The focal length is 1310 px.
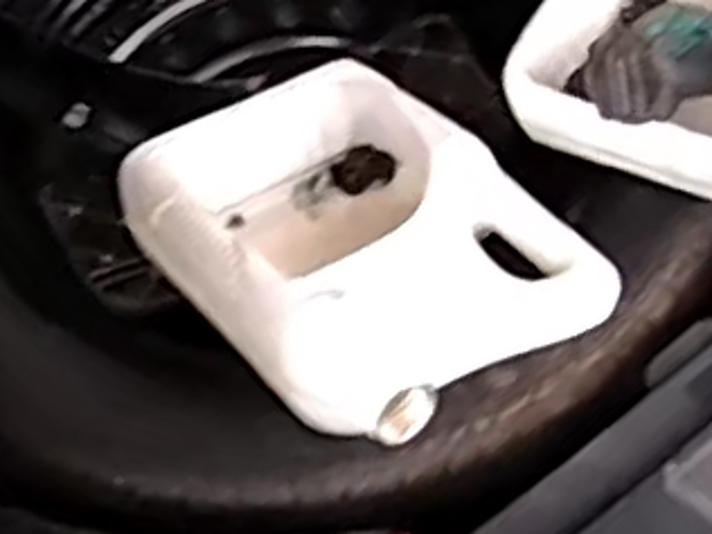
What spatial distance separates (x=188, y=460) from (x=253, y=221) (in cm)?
21.5

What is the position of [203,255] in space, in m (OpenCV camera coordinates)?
(-0.095, -0.007, 0.828)

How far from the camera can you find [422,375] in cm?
75.1

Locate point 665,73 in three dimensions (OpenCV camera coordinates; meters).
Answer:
(0.187, -0.117, 0.778)

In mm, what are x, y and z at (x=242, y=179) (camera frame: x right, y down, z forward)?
(-85, -66, 994)

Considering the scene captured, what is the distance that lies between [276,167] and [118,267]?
144mm

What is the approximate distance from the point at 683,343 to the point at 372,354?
8.07 inches

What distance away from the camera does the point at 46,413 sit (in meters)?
0.851

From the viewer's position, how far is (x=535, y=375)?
0.822 metres

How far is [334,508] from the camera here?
819 mm

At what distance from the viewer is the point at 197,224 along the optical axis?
83.2 centimetres

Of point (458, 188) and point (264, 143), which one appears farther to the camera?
point (264, 143)

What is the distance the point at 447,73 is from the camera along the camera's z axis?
104.4 cm

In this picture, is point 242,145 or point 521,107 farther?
point 242,145

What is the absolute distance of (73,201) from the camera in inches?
38.30

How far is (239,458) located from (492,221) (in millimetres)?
224

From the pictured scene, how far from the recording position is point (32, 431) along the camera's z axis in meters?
0.852

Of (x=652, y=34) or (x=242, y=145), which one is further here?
(x=242, y=145)

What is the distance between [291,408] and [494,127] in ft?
1.058

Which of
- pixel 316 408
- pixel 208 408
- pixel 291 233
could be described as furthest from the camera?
pixel 291 233

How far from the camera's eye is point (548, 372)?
0.821 m

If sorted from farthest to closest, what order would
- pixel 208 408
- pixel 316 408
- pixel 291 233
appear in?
pixel 291 233, pixel 208 408, pixel 316 408

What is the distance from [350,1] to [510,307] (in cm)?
47.3
